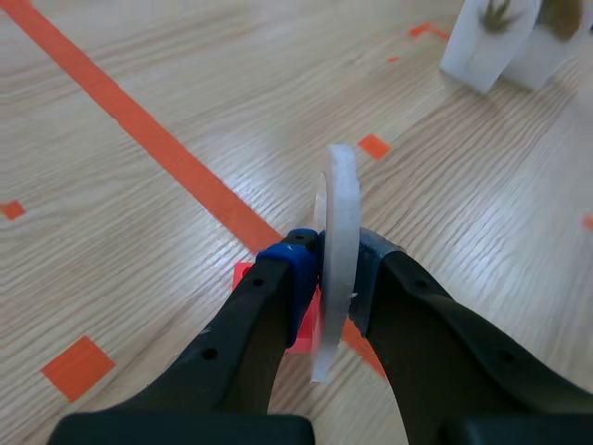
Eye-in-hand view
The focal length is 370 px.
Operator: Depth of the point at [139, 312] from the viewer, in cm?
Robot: Close to 16.4 cm.
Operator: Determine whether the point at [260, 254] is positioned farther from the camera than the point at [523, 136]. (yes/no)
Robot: no
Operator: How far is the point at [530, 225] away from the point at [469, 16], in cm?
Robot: About 16.8 cm apart.
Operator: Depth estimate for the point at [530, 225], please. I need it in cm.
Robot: Roughly 24.6 cm.
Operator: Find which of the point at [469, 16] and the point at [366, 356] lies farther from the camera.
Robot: It would be the point at [469, 16].
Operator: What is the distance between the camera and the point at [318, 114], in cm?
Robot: 26.3 cm, roughly.
